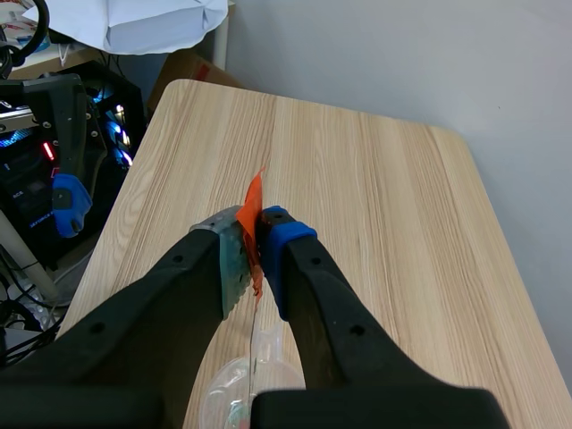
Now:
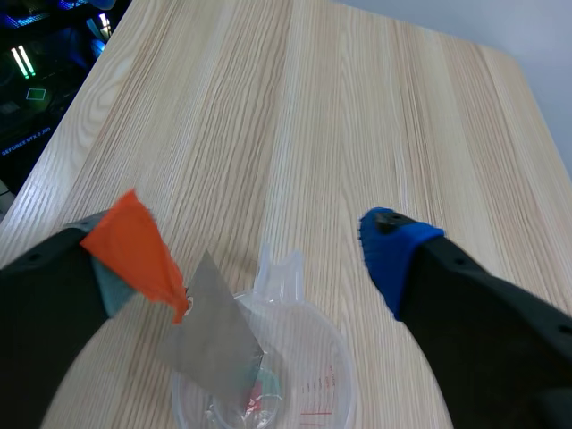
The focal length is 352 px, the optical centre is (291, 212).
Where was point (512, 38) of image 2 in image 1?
[456, 120]
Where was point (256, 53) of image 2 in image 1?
[248, 155]
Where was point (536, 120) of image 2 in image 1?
[478, 188]
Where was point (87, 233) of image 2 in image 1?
on the gripper
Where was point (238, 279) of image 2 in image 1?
[239, 342]
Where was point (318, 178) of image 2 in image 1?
hidden
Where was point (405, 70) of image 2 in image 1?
[367, 156]
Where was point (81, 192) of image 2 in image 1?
[122, 283]
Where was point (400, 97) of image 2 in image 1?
[364, 181]
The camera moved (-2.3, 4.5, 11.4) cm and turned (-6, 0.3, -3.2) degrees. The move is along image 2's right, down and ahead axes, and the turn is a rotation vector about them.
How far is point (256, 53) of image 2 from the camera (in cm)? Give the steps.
Same point in image 1: (248, 155)
Lens distortion: small
Without the rotation = (248, 155) rotated by (6, -0.3, 3.2) degrees = (249, 114)
Disparity in y = 114 - 53 = 61 px
Pixels from centre = 114 - 212 = -98 px
Depth = (focal length × move down - pixels from centre × move ahead) / disparity = (352 × 4.5 - (-98) × 11.4) / 61 = (1584 - (-1117.2)) / 61 = 2701.2 / 61 = 44.3 cm
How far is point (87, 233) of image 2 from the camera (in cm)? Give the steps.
Same point in image 1: it moves with the camera, so can't triangulate
Depth by eye ≈ 9.1 cm
